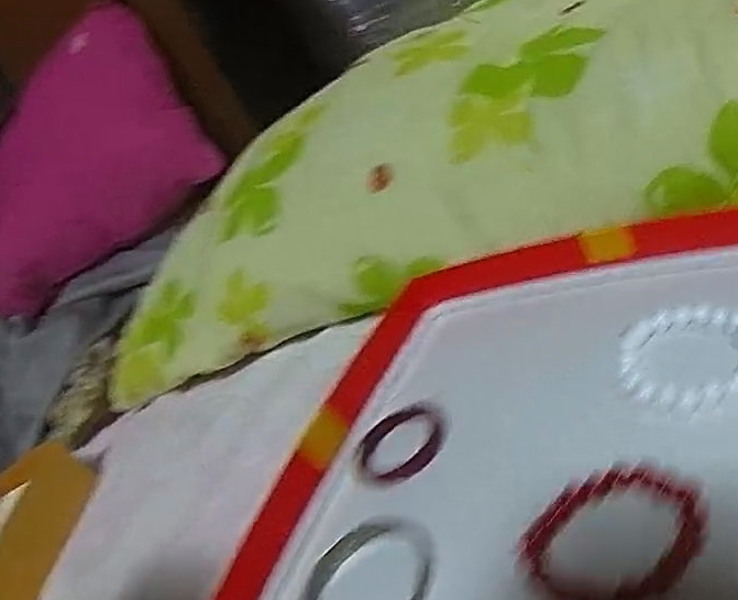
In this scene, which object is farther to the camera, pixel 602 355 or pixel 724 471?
pixel 602 355

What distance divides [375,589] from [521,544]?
6.7cm

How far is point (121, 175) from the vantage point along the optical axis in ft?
2.740

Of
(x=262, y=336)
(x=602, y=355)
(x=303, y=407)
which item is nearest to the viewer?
(x=602, y=355)

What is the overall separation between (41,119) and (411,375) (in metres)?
0.789

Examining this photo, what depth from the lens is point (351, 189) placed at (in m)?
0.470

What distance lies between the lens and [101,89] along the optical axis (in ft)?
2.796

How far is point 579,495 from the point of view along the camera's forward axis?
0.231m

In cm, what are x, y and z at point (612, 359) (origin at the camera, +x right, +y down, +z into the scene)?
(10.8, 2.5, 28.7)

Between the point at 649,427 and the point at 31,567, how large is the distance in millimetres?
504

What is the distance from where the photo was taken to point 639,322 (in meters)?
0.290

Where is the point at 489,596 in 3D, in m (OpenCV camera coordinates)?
(0.041, 0.104, 0.221)

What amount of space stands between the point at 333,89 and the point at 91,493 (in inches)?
15.98

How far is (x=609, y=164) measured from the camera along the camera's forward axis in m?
0.361

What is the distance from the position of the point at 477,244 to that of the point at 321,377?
5.35 inches

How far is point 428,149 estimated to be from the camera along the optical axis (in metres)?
0.438

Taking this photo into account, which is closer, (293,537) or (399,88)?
(293,537)

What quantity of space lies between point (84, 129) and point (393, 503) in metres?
0.764

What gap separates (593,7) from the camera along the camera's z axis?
44.9cm

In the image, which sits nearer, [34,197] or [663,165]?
[663,165]

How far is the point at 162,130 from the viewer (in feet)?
2.754

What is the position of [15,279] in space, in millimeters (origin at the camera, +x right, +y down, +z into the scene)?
(-489, -64, 849)

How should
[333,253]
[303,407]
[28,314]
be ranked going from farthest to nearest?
1. [28,314]
2. [333,253]
3. [303,407]
